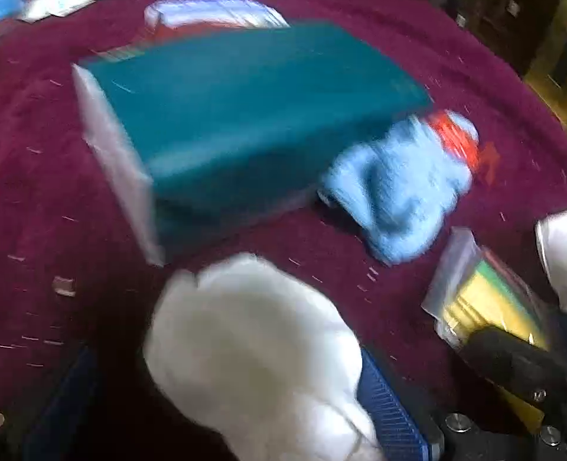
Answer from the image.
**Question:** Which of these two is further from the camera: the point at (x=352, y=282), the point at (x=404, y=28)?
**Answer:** The point at (x=404, y=28) lies farther out.

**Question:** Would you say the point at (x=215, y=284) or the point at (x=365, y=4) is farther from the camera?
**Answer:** The point at (x=365, y=4) is the more distant one.

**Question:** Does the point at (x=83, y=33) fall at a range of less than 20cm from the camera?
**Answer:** no

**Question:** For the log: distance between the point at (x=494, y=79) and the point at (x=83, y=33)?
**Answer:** Best guess: 43.2cm.

